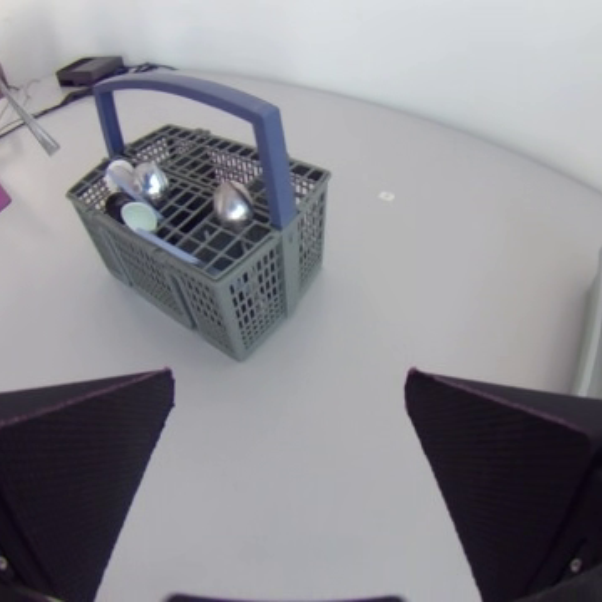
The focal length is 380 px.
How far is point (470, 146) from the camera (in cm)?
57.0
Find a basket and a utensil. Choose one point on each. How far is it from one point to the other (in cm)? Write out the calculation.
Basket: at (226, 278), depth ≈ 24.9 cm
Utensil: at (233, 209), depth ≈ 26.4 cm
Gap in the image plane ≈ 4.9 cm
Depth gap = 26.4 - 24.9 = 1.5 cm
Straight-line distance = √(gap in the image plane² + depth gap²) = √(4.9² + 1.5²) = 5.1 cm
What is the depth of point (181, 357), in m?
0.341
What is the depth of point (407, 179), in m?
0.504
